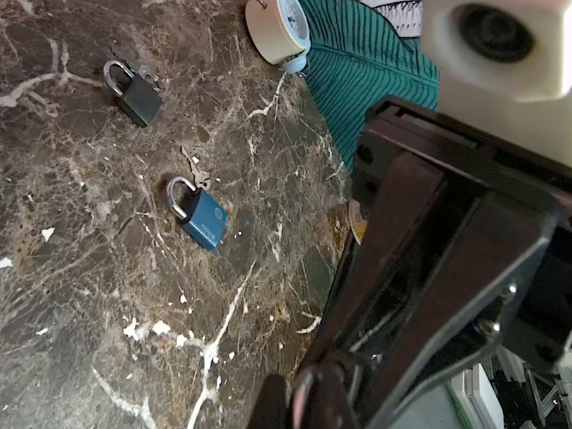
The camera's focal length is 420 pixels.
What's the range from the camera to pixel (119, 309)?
289 mm.

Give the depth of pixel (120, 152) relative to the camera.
315 mm.

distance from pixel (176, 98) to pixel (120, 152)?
88 mm.

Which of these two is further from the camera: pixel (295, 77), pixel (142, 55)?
Pixel (295, 77).

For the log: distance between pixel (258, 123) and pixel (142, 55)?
165 mm.

